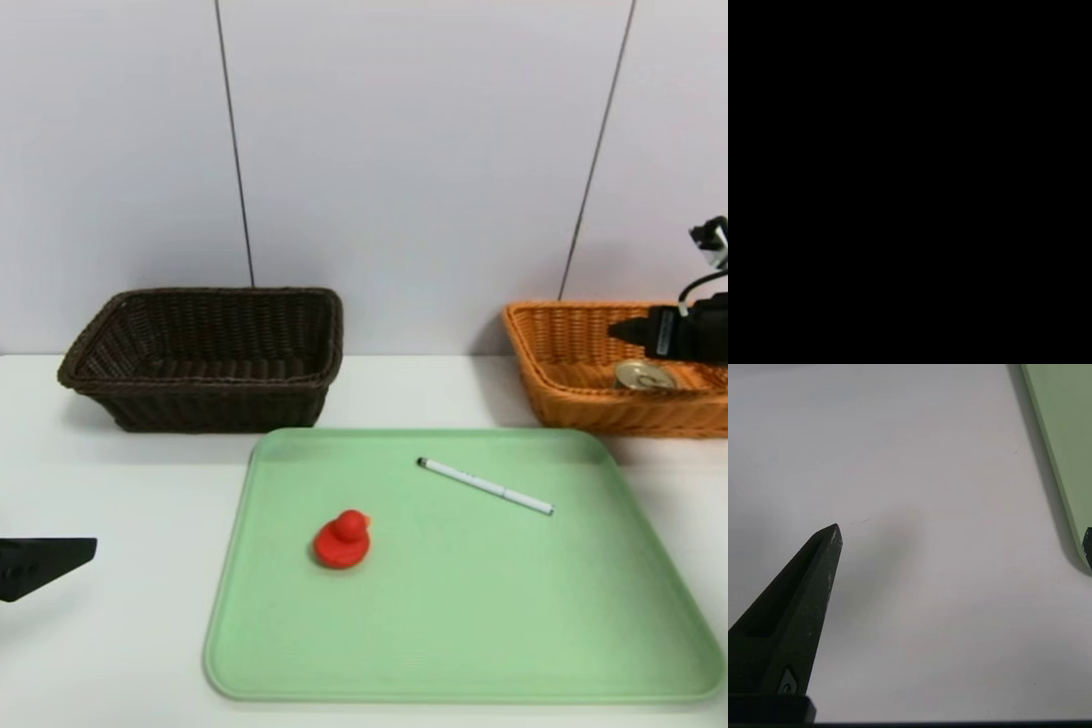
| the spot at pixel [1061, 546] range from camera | 23.8 centimeters |
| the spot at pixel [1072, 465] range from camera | 24.5 centimeters |
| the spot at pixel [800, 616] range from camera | 8.6 centimeters |
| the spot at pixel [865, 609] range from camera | 23.4 centimeters |
